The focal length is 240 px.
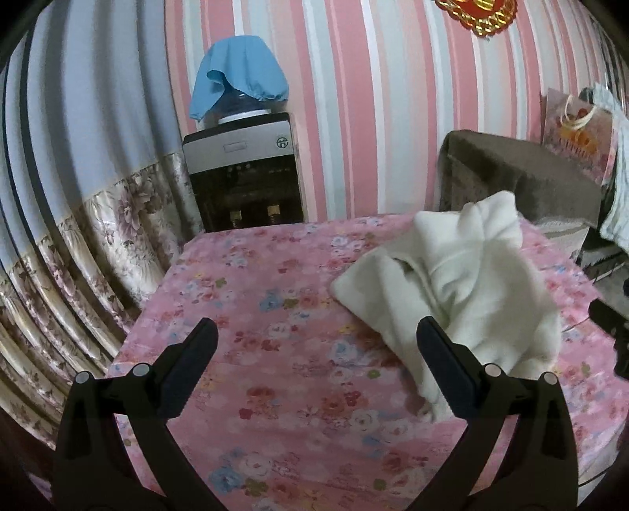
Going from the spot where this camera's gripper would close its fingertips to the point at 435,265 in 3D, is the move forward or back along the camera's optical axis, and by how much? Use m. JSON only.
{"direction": "forward", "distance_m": 0.124}

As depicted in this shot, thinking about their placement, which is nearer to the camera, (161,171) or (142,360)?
(142,360)

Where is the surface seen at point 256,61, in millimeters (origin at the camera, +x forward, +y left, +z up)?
(579, 182, 606)

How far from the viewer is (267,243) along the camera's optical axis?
23.16 inches

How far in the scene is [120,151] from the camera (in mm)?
479

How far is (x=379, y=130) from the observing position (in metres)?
0.91

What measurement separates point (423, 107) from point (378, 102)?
205 mm

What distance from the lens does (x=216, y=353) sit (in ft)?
1.08

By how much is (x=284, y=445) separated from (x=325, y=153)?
997 mm

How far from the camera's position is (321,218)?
114.3 centimetres

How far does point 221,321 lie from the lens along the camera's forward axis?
0.39 metres

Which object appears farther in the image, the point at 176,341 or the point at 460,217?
the point at 176,341

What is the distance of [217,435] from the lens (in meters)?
0.22

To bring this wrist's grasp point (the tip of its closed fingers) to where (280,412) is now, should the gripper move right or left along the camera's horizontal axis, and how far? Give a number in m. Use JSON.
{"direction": "left", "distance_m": 0.040}

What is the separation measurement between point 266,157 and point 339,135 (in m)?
0.41

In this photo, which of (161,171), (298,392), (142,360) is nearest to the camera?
(298,392)

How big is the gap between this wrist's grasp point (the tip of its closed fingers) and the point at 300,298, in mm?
290

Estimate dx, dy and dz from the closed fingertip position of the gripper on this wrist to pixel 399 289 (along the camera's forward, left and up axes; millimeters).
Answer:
(143, -101, -9)

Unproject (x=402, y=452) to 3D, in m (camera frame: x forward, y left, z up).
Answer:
(0.181, -0.094, -0.214)

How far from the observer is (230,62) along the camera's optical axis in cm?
55.3

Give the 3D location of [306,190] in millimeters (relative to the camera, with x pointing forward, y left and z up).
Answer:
(1065, 34, 279)

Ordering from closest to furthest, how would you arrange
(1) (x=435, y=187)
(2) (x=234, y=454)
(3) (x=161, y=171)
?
(2) (x=234, y=454), (3) (x=161, y=171), (1) (x=435, y=187)

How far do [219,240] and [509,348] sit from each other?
659 millimetres

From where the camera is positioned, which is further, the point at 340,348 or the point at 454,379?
the point at 340,348

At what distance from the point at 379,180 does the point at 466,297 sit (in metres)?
0.92

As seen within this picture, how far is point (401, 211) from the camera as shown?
1120 mm

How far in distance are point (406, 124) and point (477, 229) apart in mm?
824
